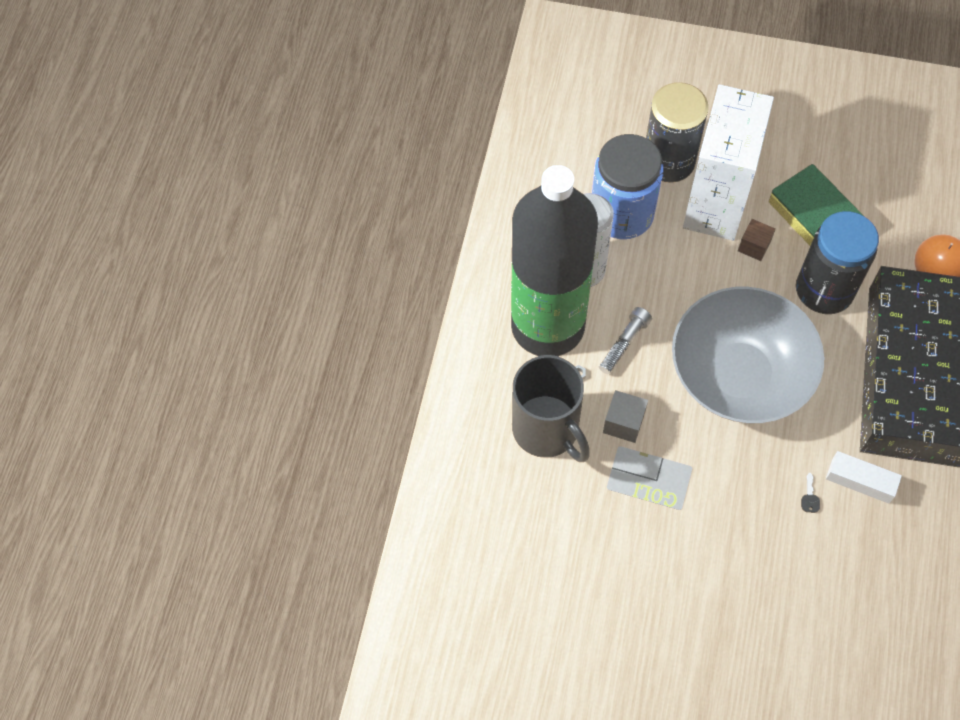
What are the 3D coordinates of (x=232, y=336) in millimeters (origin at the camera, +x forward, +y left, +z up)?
(2454, 457, 43)

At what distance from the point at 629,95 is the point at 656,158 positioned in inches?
8.39

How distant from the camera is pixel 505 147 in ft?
5.48

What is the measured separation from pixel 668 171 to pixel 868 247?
27.6cm

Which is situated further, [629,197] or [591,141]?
[591,141]

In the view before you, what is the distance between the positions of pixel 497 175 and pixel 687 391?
15.07 inches

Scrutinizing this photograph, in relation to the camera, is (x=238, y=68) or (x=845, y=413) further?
(x=238, y=68)

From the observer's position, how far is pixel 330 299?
248.4 centimetres

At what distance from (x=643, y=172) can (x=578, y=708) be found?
595mm

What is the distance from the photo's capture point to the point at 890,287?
1.51m

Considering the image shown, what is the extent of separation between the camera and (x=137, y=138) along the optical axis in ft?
8.68

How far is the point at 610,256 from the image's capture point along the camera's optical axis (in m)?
1.60

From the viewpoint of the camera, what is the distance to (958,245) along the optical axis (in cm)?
153.9

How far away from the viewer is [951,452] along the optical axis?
144.8cm

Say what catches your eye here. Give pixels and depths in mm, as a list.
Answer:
- box [727, 162]: 1472 mm
- card [649, 478]: 1481 mm

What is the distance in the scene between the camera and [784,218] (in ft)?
5.31

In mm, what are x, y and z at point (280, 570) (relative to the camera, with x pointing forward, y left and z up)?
(2263, 339, -358)

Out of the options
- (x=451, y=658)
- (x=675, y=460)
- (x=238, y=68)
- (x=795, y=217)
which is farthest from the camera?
(x=238, y=68)
